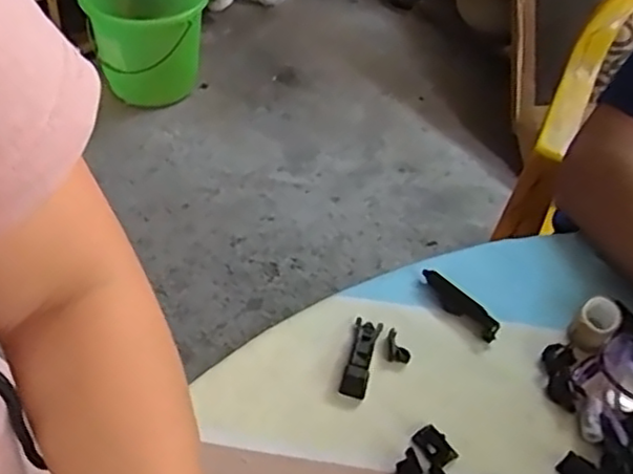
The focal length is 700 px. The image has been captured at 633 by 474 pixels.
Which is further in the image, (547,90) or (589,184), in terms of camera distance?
(547,90)

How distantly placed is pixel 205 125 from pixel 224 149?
0.113m

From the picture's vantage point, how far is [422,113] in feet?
7.207

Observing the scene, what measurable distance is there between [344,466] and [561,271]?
0.262 meters

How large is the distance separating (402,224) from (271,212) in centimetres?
33.6

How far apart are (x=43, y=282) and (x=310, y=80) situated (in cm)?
194.6

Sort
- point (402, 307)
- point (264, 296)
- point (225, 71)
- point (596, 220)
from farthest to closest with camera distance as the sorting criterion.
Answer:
1. point (225, 71)
2. point (264, 296)
3. point (596, 220)
4. point (402, 307)

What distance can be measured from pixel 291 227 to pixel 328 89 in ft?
1.885

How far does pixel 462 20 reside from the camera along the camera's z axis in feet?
7.972

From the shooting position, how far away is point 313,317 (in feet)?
1.779

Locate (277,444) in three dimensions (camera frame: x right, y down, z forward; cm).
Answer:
(-2.6, 14.1, 47.3)

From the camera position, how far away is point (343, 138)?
6.380 ft

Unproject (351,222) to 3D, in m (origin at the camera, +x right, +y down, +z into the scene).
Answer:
(0.086, -0.035, 1.749)

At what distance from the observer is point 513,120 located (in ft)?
6.699

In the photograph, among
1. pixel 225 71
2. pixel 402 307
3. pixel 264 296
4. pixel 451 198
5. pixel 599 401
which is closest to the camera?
pixel 599 401

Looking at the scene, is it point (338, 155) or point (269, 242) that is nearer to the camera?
point (269, 242)

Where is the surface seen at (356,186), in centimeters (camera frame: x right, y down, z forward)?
(10.6, -13.6, 186.7)

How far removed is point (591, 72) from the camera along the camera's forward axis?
116.1cm

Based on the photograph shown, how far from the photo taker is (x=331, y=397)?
49.8 cm

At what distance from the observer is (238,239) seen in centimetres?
167.0

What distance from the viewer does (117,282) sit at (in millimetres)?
304

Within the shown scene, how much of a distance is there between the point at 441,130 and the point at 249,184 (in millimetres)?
691

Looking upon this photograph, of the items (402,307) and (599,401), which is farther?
(402,307)
